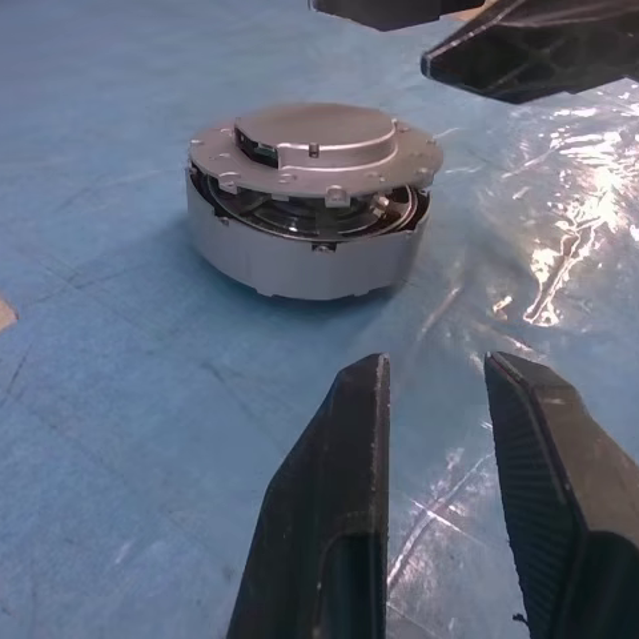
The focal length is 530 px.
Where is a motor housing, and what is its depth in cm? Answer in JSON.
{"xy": [308, 214], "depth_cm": 17.7}
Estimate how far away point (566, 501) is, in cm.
6.2
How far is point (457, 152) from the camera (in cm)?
32.4
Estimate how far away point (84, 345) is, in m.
0.163
